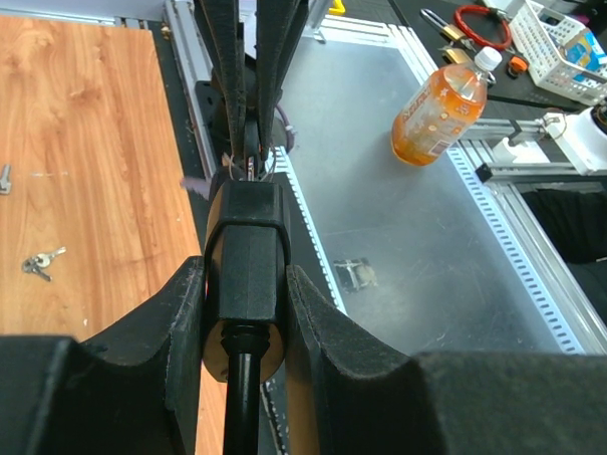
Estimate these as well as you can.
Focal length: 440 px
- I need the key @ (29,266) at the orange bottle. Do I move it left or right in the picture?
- right
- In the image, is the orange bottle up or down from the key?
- up
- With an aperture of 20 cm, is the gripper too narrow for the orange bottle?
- nope
